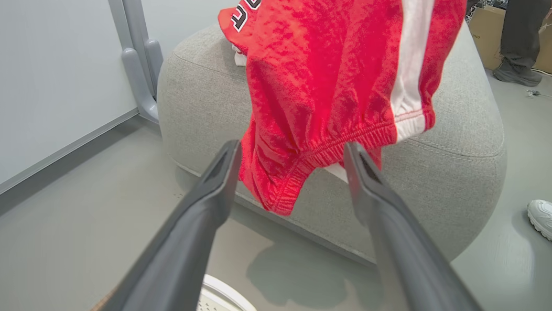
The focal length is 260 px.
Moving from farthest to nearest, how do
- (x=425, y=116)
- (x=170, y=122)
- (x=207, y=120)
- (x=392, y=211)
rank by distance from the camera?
(x=170, y=122)
(x=207, y=120)
(x=425, y=116)
(x=392, y=211)

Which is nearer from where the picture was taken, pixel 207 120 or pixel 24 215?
pixel 207 120

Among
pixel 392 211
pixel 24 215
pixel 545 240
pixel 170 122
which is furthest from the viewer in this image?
pixel 545 240

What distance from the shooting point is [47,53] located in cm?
45.9

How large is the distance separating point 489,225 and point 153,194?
0.816m

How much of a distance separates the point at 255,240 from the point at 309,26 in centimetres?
44.8

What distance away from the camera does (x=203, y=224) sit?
0.073 metres

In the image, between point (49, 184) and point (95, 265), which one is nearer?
point (95, 265)

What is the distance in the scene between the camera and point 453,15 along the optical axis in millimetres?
138

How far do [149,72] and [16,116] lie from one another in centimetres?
29.6

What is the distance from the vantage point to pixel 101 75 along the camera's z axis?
0.567m

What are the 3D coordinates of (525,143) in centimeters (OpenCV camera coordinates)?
(93.6, -4.0, 89.6)

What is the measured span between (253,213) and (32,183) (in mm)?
504

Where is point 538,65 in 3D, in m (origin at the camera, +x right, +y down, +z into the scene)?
(1.705, -0.575, 1.490)

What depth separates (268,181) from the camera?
22.5 centimetres

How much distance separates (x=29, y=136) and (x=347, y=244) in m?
0.625

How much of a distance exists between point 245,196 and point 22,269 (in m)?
0.411

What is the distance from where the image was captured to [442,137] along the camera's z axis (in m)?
0.294

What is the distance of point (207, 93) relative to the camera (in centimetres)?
37.6

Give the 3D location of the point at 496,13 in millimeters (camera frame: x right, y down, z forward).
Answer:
(1237, -792, 1285)

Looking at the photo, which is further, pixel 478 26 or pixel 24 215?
pixel 478 26

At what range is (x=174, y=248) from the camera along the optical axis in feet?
0.212

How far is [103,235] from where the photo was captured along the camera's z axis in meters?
0.511
